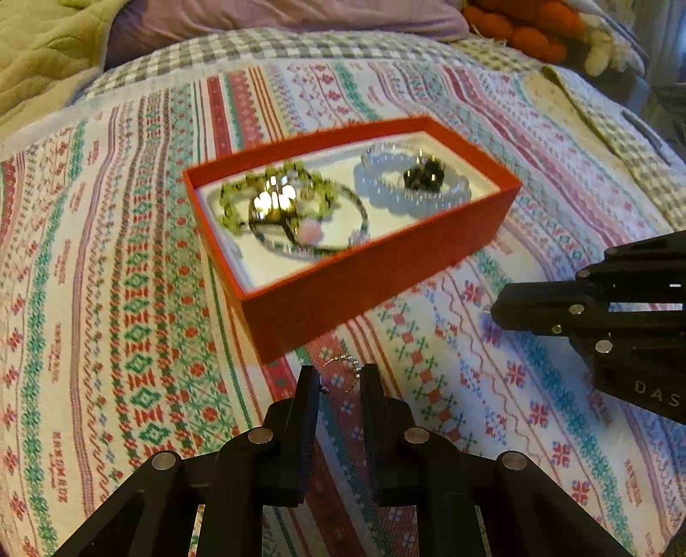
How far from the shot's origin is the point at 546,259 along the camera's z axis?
0.652ft

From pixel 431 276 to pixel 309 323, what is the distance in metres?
0.086

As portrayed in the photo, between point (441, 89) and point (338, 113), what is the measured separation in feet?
0.543

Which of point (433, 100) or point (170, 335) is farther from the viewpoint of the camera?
point (433, 100)

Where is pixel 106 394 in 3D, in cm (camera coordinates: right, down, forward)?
(-13.0, 6.2, 12.2)

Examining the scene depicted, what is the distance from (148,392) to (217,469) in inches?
3.90

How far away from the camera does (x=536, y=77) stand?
0.385 meters

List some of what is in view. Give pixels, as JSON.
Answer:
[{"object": "small beaded ring", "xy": [343, 372]}]

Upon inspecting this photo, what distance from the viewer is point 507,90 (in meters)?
0.352

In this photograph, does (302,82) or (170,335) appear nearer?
(170,335)

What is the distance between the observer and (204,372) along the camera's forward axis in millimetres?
139

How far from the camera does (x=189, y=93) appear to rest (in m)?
0.244

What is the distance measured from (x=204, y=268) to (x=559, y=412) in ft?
0.773

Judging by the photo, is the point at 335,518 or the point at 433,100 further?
the point at 433,100

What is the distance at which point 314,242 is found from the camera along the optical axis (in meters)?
0.143

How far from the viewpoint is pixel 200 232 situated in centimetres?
16.8

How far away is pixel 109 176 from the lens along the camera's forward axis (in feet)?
0.636

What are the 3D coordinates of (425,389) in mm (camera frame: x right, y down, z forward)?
(43, 55, 146)
